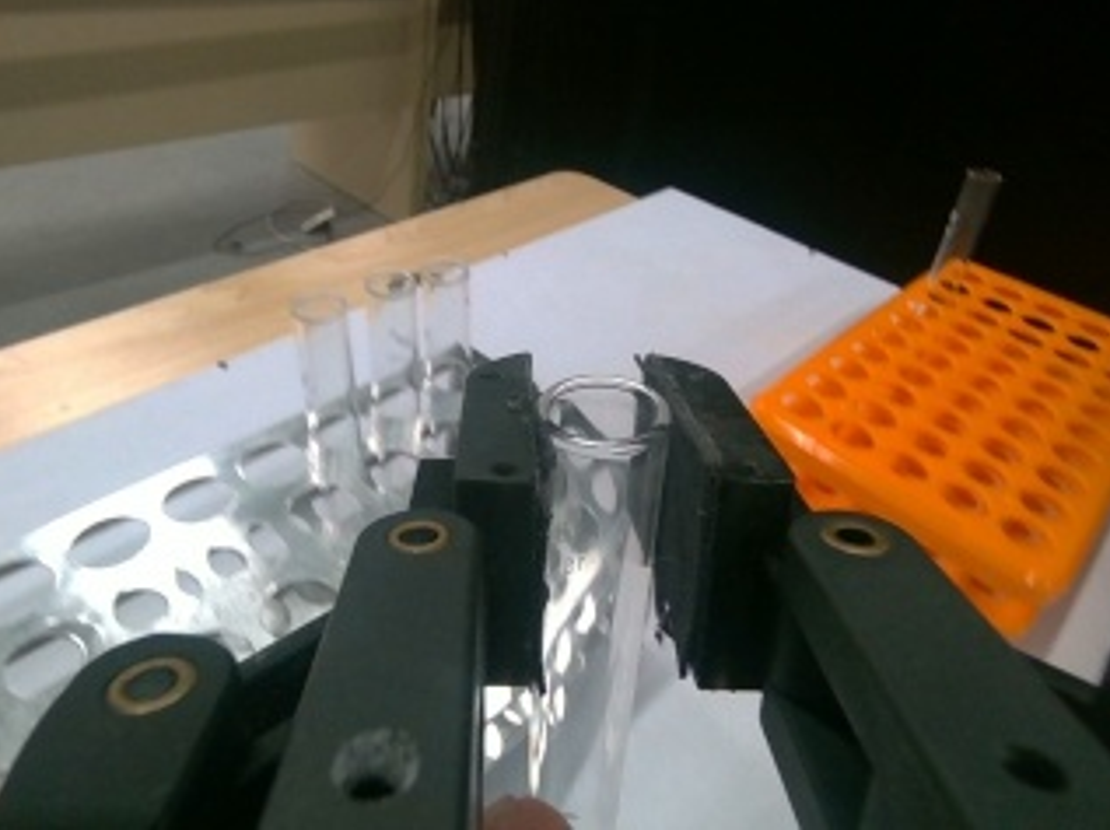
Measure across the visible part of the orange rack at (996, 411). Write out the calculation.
Real span ≈ 14.1 cm
Edges: (874, 312), (1102, 529)
Apparent span = √((1102 − 874)² + (529 − 312)²) = 315 px
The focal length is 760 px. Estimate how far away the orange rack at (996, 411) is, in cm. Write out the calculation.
Distance = focal length × real span / apparent span = 760 × 14.1 / 315 = 34.0 cm
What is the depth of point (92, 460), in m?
0.307
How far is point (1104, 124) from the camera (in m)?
0.872
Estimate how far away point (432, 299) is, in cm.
23.0
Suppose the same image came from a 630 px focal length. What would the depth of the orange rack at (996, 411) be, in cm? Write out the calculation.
Distance = focal length × real span / apparent span = 630 × 14.1 / 315 = 28.2 cm
